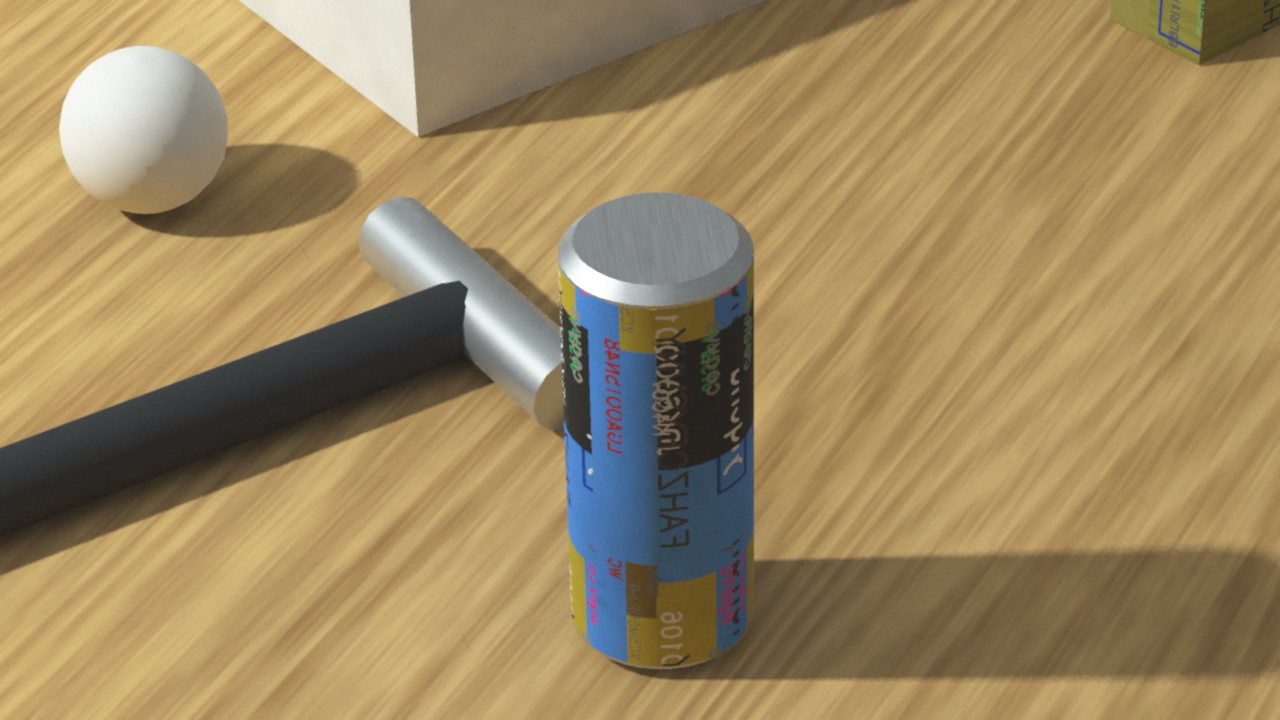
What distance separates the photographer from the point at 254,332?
3.805 feet

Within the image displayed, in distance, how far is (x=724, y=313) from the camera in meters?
0.950

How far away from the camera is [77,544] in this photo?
1071 mm

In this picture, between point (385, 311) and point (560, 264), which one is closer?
point (560, 264)

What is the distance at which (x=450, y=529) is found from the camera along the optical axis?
1.074 m

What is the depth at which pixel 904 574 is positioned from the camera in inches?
41.44

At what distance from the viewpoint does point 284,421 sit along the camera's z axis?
110.5 cm

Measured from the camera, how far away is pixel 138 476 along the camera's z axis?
108.3 cm

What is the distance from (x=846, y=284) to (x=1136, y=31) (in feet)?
0.641

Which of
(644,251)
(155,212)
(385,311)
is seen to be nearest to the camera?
(644,251)

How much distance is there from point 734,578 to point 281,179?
0.985ft

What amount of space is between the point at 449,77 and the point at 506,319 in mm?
159

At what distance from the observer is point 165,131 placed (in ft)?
3.879

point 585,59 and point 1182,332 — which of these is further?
point 585,59

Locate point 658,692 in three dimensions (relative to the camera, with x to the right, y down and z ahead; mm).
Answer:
(5, 95, 1012)

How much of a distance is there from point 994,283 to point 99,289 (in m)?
0.297

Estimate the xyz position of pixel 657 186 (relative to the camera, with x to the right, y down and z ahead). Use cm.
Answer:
(0.6, -6.0, 122.6)
